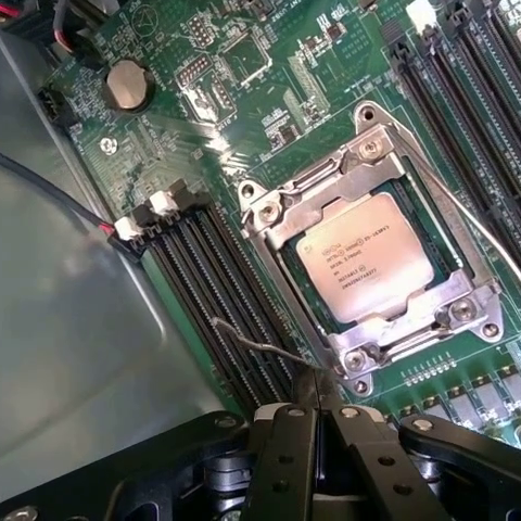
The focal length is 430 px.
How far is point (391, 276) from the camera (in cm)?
16.2
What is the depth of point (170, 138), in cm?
18.5
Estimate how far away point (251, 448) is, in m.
0.10
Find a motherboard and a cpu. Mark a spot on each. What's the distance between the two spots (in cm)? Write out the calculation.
Motherboard: at (257, 99), depth ≈ 17.2 cm
Cpu: at (365, 257), depth ≈ 16.3 cm
Offset in the image plane ≈ 7.6 cm
Depth offset = 17.2 − 16.3 = 0.9 cm
Straight-line distance = √(offset in the image plane² + depth offset²) = √(7.6² + 0.9²) = 7.7 cm
